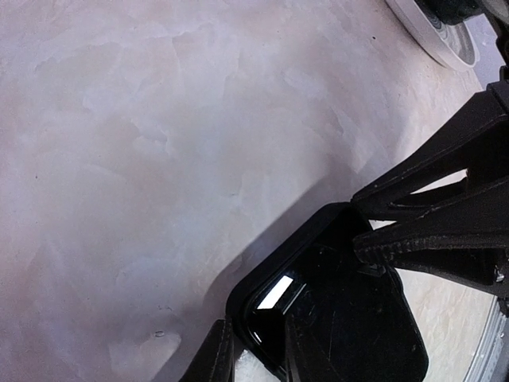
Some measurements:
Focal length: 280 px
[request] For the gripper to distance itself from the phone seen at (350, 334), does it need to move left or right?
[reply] Left
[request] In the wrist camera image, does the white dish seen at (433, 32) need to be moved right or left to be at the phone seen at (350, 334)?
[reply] Left
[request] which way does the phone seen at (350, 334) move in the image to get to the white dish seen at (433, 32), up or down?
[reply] Up
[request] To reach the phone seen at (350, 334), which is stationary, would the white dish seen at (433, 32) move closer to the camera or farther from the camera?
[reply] Closer
